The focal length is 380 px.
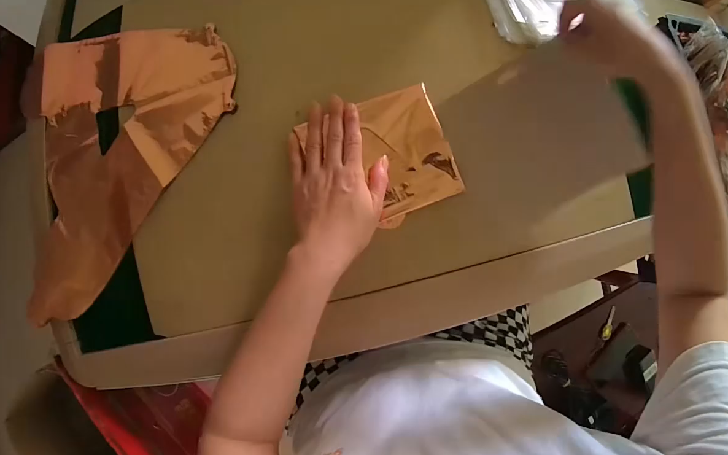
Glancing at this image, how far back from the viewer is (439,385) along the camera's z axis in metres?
0.35

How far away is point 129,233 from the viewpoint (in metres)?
0.37

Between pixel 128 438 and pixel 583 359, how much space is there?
89.3 centimetres

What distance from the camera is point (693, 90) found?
194 millimetres

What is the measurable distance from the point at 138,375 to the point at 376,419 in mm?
278

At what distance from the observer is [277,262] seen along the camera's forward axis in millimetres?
361

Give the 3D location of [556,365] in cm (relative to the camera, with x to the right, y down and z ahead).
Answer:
(41.4, 29.5, 69.8)

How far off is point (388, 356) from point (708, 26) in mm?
711

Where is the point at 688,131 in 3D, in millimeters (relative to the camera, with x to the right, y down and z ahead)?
(239, -78, 198)

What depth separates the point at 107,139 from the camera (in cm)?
37.1

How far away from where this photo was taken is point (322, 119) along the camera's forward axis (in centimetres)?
37.5

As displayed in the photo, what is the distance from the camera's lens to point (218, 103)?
14.61 inches

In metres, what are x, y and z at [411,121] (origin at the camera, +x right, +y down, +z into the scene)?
(0.047, -0.108, 0.373)

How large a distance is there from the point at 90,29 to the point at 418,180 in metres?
0.51

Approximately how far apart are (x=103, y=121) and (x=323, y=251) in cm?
33.1

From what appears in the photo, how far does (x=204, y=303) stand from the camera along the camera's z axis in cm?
36.1

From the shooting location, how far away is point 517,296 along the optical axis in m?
0.45

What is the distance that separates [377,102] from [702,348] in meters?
0.37
